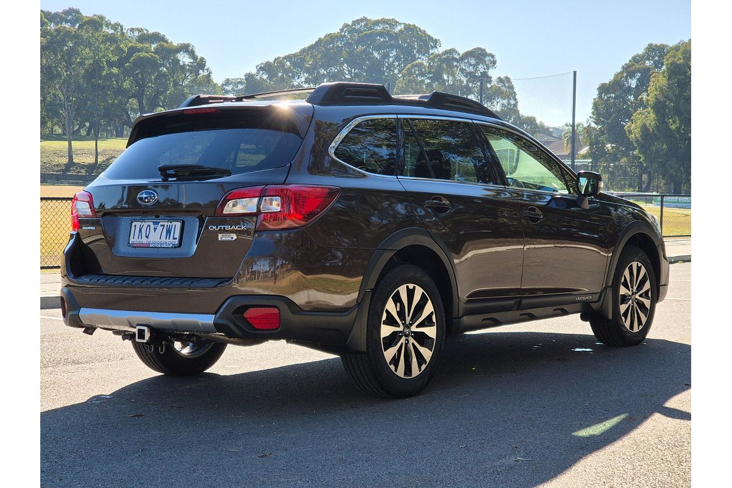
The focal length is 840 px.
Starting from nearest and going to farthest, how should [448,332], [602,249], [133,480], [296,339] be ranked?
[133,480] → [296,339] → [448,332] → [602,249]

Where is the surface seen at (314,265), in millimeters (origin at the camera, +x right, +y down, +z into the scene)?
(-277, 116, 4504)

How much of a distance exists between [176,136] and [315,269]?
4.17ft

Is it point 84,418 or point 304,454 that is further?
point 84,418

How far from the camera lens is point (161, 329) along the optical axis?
4578mm

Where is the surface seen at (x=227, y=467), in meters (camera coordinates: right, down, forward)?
(-0.63, 1.01, 3.79)

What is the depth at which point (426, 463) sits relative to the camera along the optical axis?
3.82 m

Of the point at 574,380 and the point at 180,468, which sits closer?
the point at 180,468

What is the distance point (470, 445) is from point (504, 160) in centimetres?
256

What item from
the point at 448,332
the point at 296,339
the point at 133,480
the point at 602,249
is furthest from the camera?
the point at 602,249

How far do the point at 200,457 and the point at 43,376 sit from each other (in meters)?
2.51

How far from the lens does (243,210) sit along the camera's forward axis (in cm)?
442

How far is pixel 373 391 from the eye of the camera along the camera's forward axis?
503cm

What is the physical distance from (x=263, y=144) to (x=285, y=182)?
1.14 feet

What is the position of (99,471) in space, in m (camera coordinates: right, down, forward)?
(-1.20, 1.02, 3.76)

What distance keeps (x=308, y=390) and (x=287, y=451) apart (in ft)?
4.76

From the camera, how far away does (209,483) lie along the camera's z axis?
11.7 ft

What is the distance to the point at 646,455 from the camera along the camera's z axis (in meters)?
3.98

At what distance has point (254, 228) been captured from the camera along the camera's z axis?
440cm

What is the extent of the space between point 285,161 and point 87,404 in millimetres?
1991

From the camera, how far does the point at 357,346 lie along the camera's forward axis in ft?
15.5

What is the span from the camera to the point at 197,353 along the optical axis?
6039 mm

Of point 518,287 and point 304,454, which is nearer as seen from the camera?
point 304,454
